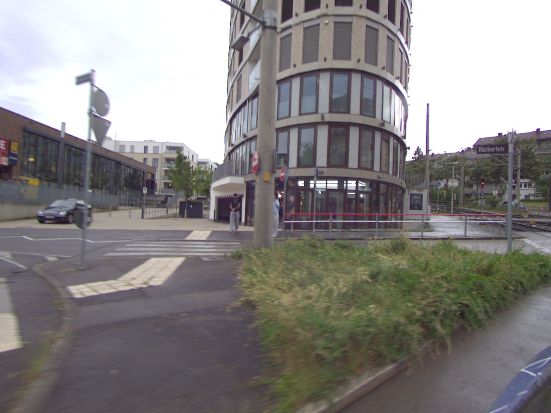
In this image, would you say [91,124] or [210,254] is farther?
[210,254]

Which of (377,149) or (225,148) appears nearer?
(377,149)

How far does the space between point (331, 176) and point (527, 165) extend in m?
37.9

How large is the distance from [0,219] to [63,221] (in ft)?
13.3

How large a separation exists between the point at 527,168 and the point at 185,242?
51.5 m

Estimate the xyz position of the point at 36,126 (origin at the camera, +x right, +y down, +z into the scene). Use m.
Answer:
(-23.33, -7.49, 32.15)

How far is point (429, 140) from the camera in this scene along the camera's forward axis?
41794 millimetres

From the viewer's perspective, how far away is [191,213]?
39.8 m

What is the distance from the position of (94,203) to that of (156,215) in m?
5.98

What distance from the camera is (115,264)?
26.3 ft

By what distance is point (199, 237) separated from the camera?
14738 millimetres

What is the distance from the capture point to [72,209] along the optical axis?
20.2 m

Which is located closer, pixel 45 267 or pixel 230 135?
pixel 45 267

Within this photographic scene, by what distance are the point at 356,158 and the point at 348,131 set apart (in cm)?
146

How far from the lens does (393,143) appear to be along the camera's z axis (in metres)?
20.9

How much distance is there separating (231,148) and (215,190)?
168 inches

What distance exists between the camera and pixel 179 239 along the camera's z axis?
13879 millimetres

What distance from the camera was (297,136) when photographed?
1953 cm

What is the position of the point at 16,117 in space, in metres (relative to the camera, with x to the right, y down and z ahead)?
(-23.29, -7.69, 29.52)

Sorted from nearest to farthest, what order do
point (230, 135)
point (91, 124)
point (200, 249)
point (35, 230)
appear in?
point (91, 124) → point (200, 249) → point (35, 230) → point (230, 135)

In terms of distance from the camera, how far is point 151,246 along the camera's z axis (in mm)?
11544

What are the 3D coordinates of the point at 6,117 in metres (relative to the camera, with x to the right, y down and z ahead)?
(-23.33, -7.45, 28.46)

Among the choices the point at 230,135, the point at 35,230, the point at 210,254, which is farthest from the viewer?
the point at 230,135
